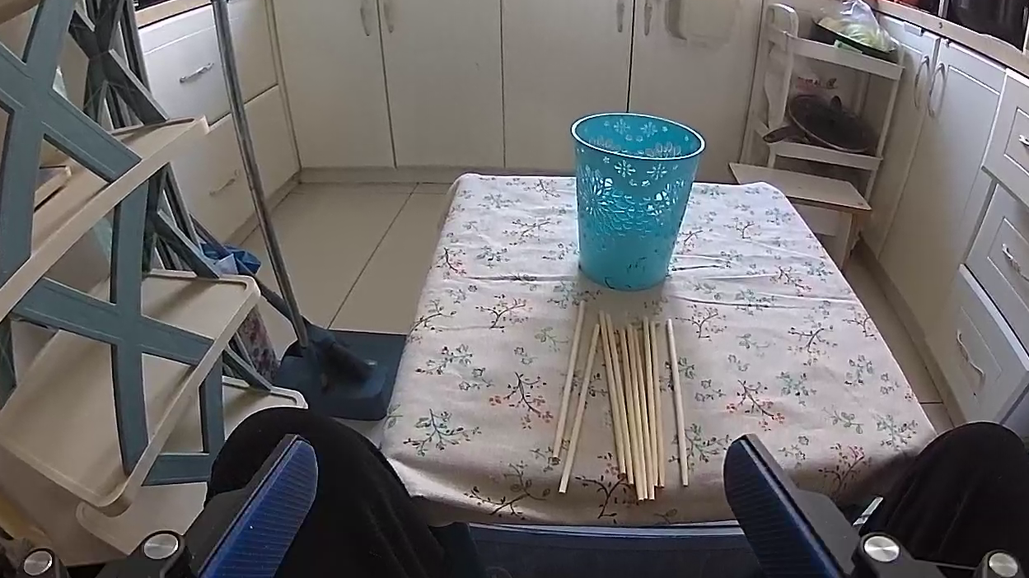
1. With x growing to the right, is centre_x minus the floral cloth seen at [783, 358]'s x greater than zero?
No
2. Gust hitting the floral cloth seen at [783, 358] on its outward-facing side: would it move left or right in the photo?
Left
